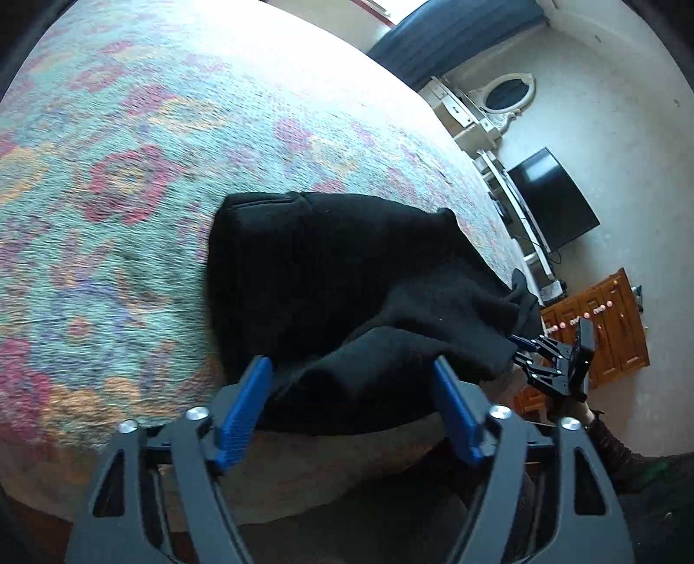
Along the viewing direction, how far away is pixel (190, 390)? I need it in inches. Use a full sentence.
In this image, the depth of pixel (190, 390) is roughly 3.8 in.
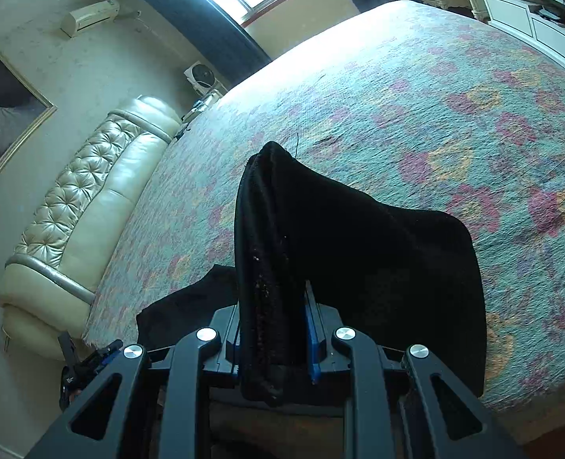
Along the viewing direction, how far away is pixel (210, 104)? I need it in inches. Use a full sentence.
In this image, the depth of pixel (210, 104) is roughly 78.6 in.
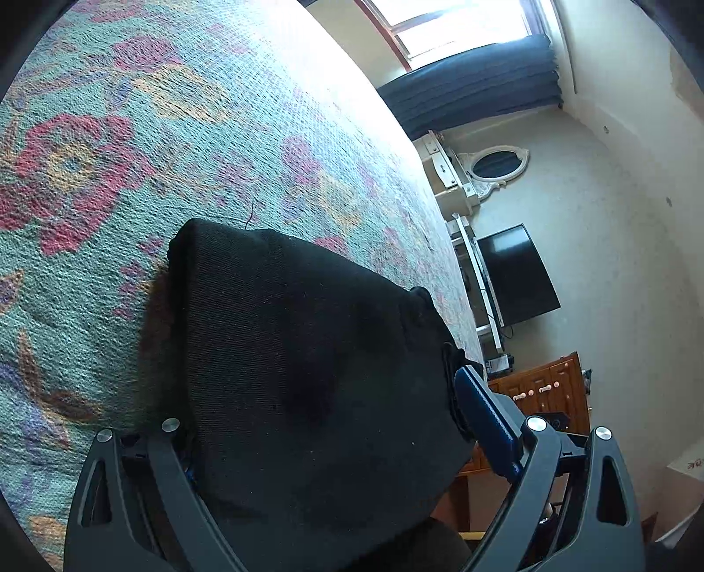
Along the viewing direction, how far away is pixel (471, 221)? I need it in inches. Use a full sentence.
In this image, the depth of pixel (471, 221) is roughly 94.6 in.
